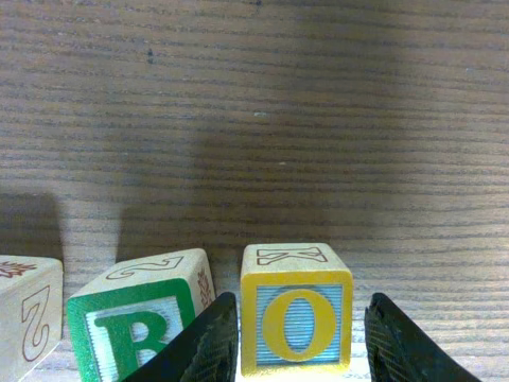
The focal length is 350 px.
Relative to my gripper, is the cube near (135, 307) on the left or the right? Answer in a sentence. For alignment with the cube near (135, 307), the direction of travel is left.
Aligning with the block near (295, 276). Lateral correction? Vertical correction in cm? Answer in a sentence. The lateral and vertical move bringing the gripper in line with the block near (295, 276) is 0.0 cm left and 1.8 cm up.
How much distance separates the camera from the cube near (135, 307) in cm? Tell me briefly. The depth at the cube near (135, 307) is 8.3 cm.
